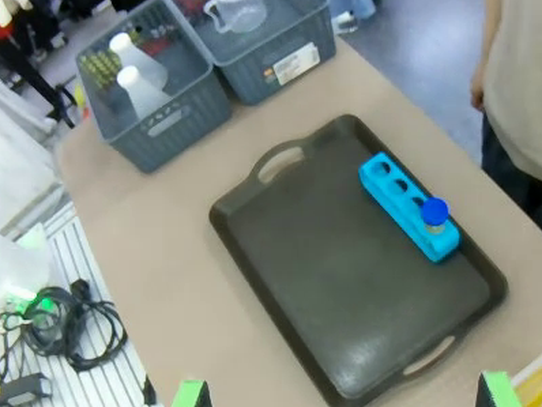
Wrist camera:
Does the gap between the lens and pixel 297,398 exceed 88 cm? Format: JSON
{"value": false}

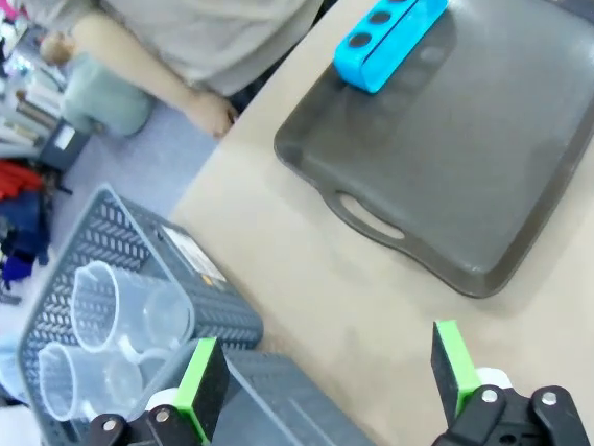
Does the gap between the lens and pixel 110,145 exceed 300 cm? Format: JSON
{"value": false}

